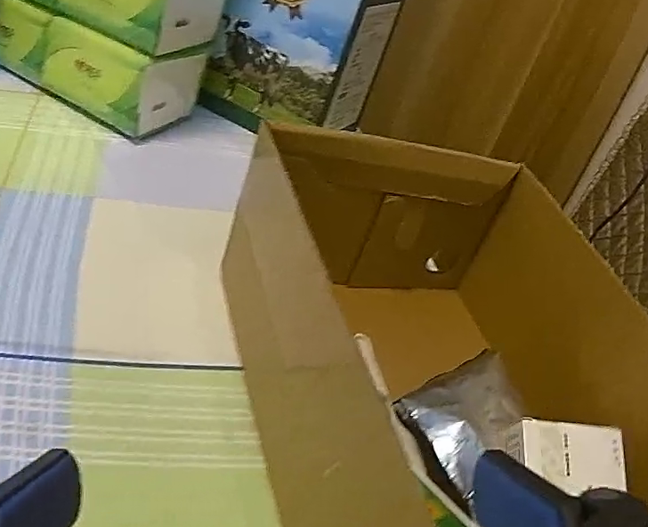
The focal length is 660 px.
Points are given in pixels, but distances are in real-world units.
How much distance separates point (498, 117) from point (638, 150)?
20.8cm

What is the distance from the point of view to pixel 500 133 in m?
0.945

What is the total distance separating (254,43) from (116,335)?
1.145 ft

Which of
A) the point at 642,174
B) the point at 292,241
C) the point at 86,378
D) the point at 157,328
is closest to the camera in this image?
the point at 292,241

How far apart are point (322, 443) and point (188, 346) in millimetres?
158

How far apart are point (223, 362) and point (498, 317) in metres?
0.224

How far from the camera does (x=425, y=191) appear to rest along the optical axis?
48.1 cm

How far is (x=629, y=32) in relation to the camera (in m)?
0.886

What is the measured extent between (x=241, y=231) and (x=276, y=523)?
19.0 centimetres

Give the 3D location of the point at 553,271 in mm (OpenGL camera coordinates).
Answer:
(165, -5, -461)

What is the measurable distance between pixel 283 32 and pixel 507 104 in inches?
16.78

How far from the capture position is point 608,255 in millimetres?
887

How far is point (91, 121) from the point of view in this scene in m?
0.602

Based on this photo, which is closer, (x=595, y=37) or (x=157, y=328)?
(x=157, y=328)

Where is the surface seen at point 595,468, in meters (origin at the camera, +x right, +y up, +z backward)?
(0.148, -0.108, -0.326)

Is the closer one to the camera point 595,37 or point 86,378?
point 86,378

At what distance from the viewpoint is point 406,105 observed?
2.846ft

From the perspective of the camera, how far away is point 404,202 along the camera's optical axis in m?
0.482

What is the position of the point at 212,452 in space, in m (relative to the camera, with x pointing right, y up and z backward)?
(-0.063, -0.108, -0.366)

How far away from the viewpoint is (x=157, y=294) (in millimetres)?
450

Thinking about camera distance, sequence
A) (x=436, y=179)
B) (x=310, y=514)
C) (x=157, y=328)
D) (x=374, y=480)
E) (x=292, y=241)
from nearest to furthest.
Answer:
1. (x=374, y=480)
2. (x=310, y=514)
3. (x=292, y=241)
4. (x=157, y=328)
5. (x=436, y=179)

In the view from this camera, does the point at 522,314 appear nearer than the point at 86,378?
No

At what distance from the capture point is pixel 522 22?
2.727 feet
